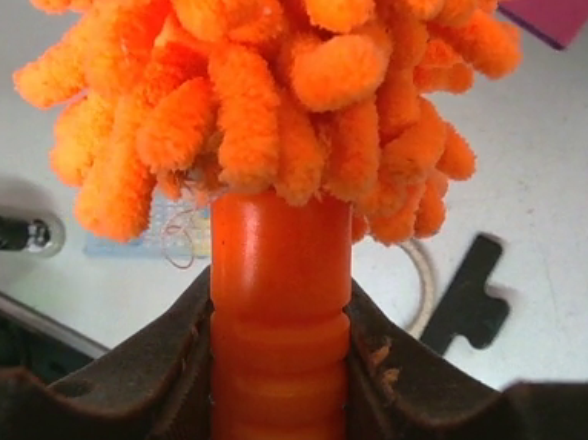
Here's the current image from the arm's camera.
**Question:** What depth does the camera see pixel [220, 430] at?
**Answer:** 10.0cm

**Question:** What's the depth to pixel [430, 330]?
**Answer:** 42.0cm

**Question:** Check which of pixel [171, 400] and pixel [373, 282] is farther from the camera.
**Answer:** pixel [373, 282]

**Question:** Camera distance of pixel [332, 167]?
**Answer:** 9.2cm

